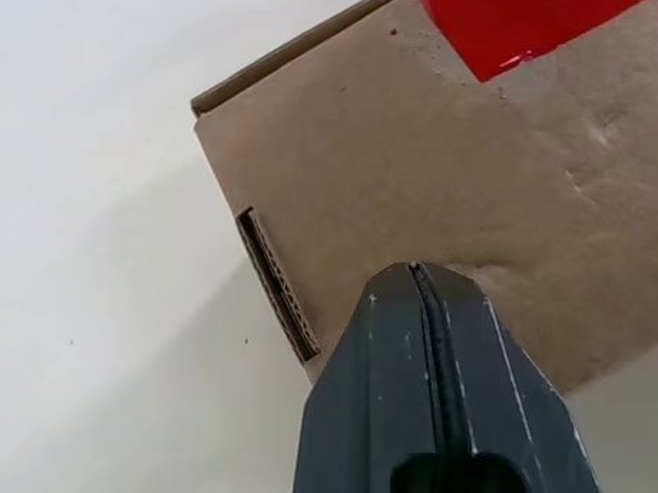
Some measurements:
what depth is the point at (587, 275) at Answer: 9.3cm
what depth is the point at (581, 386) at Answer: 9.0cm
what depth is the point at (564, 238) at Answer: 9.7cm
